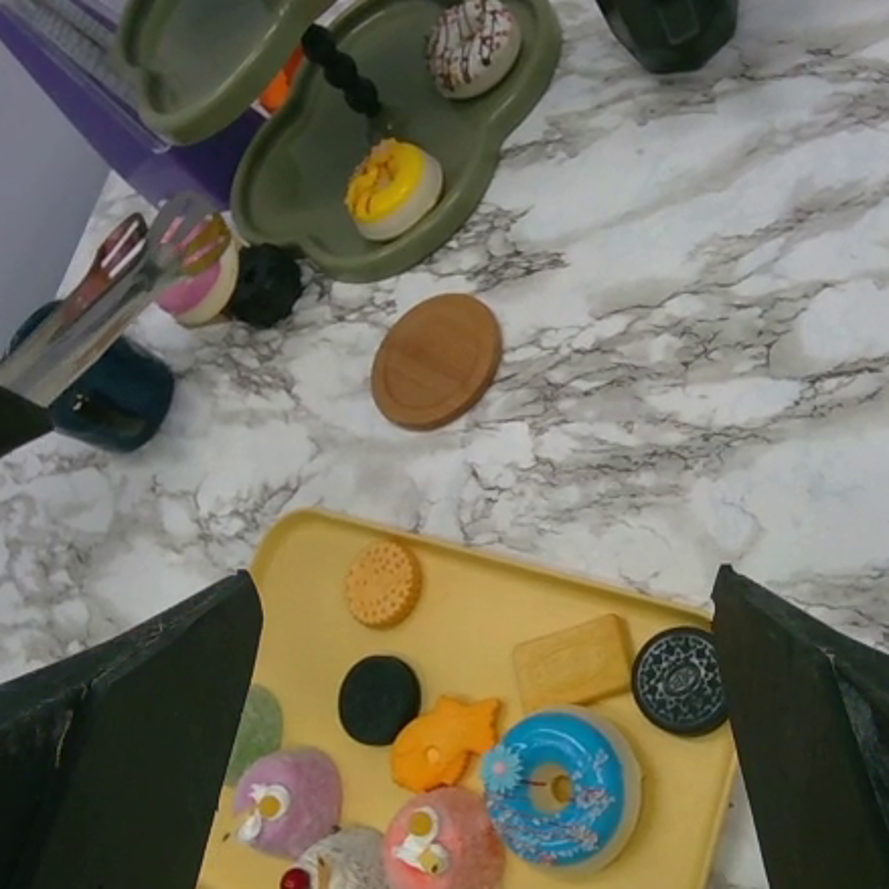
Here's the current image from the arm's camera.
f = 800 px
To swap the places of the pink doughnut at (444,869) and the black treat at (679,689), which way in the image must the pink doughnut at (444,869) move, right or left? right
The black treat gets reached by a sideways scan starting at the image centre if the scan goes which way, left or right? right
